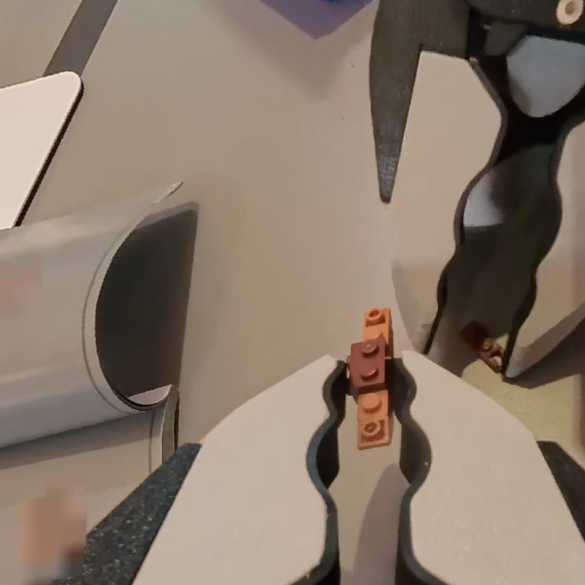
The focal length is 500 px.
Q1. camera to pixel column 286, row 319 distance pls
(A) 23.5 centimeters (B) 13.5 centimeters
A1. A

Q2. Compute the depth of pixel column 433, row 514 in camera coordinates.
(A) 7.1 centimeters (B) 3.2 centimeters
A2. A

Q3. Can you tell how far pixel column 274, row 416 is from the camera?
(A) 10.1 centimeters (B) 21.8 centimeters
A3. A

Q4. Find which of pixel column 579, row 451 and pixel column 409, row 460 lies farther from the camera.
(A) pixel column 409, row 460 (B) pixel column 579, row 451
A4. B

